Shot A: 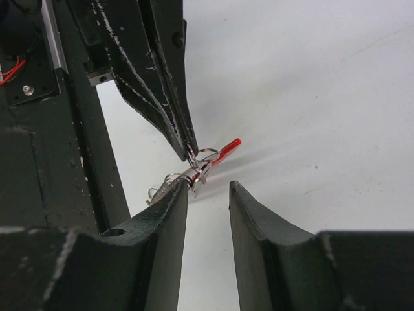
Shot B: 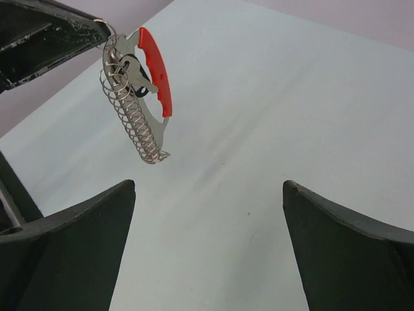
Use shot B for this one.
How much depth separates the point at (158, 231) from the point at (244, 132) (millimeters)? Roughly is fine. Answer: 62 mm
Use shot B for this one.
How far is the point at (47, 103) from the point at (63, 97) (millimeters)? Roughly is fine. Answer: 43 mm
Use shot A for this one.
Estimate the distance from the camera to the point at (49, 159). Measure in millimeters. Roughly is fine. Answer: 334 mm
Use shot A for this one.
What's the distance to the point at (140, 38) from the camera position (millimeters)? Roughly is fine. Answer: 149 mm
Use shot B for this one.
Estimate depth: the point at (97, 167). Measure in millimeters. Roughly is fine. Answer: 502 mm
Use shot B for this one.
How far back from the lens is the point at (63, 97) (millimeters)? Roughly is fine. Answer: 630 mm
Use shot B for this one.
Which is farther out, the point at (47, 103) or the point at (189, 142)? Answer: the point at (47, 103)
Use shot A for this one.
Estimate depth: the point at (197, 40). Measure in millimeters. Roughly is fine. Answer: 376 mm
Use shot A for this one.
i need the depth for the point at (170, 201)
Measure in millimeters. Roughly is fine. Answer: 107 mm
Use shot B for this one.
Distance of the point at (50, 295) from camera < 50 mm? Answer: no
